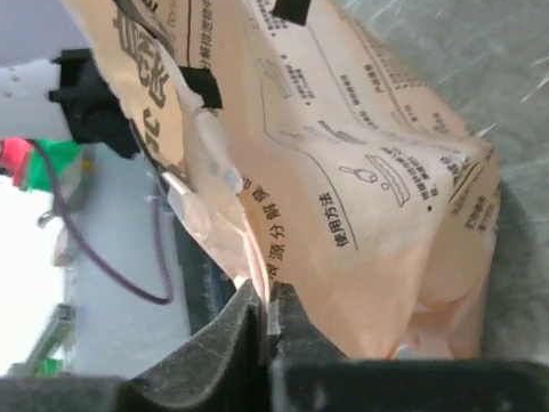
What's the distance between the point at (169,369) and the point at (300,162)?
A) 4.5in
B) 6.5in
A
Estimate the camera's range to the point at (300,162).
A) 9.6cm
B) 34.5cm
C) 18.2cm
C
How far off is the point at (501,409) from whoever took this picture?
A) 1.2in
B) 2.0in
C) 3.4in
A
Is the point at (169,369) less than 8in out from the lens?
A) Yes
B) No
A
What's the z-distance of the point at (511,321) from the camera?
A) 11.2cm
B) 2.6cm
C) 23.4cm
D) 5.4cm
C
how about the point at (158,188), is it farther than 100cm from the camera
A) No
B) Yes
A
